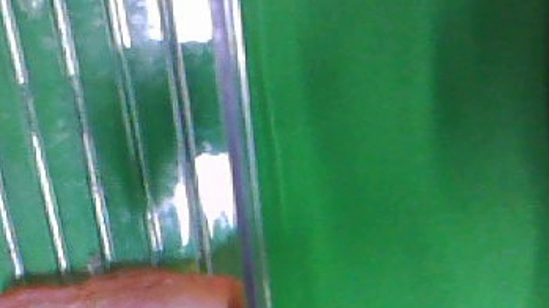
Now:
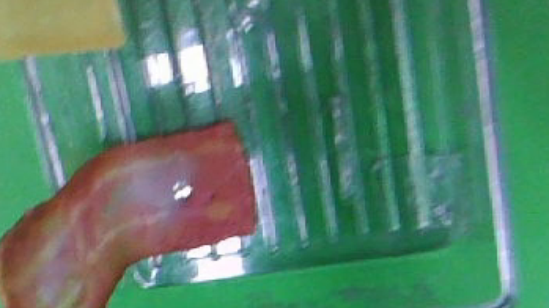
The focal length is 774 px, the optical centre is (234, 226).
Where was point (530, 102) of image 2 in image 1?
[382, 280]
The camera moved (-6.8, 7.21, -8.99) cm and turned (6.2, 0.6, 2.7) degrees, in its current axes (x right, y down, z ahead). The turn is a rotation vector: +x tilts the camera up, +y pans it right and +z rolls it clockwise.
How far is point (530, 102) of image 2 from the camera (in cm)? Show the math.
Match in image 1: (382, 280)
Lens distortion: small
With the camera's turn undone = (382, 280) rotated by (-6.2, -0.6, -2.7) degrees = (380, 358)
Shift in y = 358 - 102 = 256 px
Pixels from centre = 358 - 226 = 132 px
Depth = (focal length × move down - pixels from centre × move ahead) / shift = (774 × 7.21 - 132 × (-8.99)) / 256 = (5580.54 - (-1186.68)) / 256 = 6767.22 / 256 = 26.4 cm
